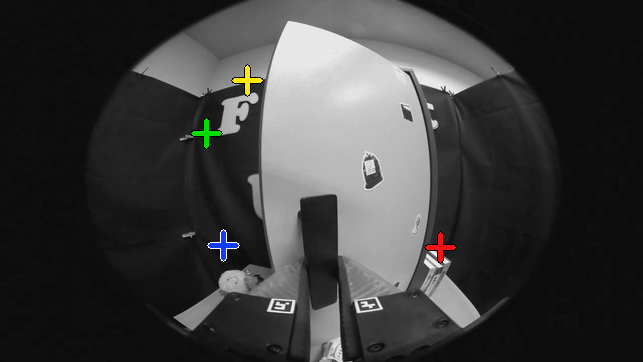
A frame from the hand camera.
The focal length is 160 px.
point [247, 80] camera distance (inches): 33.5
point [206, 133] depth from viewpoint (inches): 31.5
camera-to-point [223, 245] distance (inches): 30.8
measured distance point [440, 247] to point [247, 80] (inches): 75.4
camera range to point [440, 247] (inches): 33.4
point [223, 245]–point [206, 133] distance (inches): 31.5
